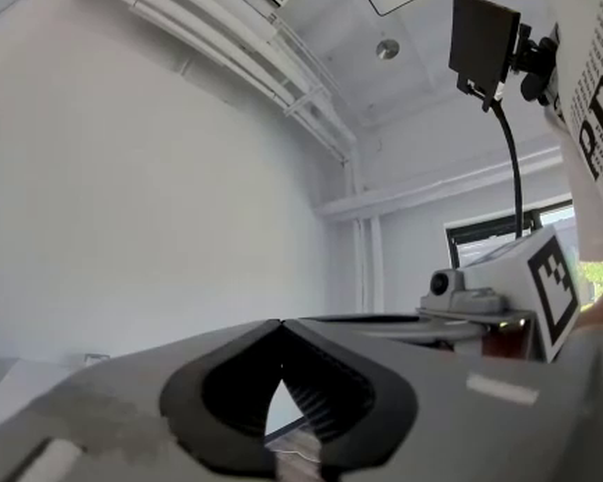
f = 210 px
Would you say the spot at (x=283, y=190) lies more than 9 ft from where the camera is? no
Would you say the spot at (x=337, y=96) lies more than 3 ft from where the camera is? yes
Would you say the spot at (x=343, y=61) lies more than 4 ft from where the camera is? yes
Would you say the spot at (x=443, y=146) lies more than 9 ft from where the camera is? no
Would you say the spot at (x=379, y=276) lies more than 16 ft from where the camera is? no
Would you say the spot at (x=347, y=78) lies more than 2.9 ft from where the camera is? yes
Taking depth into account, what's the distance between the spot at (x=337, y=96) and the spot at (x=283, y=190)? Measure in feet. 4.1 ft
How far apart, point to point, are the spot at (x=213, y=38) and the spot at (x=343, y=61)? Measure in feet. 4.4 ft
